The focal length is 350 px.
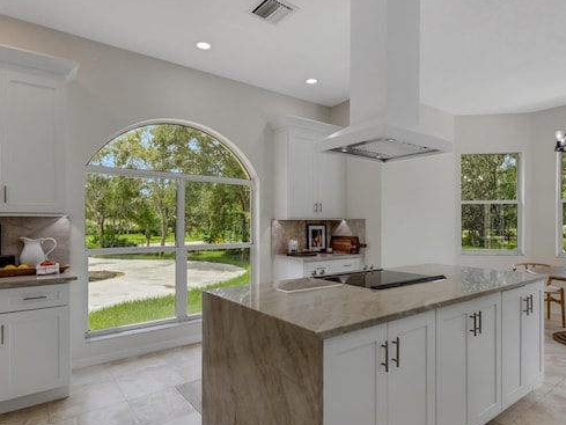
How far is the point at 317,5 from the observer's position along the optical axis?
2.80 meters

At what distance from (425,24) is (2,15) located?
3.58m

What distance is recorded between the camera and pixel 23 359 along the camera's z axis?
257 centimetres

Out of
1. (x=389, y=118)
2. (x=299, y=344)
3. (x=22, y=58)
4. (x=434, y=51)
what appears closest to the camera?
(x=299, y=344)

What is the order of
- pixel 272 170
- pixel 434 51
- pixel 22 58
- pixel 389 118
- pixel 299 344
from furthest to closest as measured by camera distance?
pixel 272 170 → pixel 434 51 → pixel 22 58 → pixel 389 118 → pixel 299 344

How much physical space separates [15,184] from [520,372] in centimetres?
403

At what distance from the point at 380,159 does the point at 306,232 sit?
6.95 ft

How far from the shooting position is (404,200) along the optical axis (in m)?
4.81

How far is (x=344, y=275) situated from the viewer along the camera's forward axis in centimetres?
271

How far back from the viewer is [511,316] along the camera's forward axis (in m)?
2.35

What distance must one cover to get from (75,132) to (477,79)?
4.40 m

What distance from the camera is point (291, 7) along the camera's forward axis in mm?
2839

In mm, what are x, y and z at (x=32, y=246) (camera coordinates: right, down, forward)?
(-2068, 283, 2973)

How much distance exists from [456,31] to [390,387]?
3.07 metres

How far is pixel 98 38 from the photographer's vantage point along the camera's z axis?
11.2 feet

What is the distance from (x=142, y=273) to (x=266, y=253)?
4.90 feet

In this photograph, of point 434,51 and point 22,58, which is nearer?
point 22,58

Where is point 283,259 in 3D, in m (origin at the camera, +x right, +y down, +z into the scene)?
(0.01, 0.61, 4.46)

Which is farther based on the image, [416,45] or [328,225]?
[328,225]

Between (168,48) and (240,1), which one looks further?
(168,48)

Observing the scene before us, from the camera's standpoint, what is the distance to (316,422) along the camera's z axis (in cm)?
135

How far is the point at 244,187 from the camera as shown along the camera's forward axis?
4549mm

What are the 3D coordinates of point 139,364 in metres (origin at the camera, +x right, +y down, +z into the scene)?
(-1.38, 1.47, 3.38)
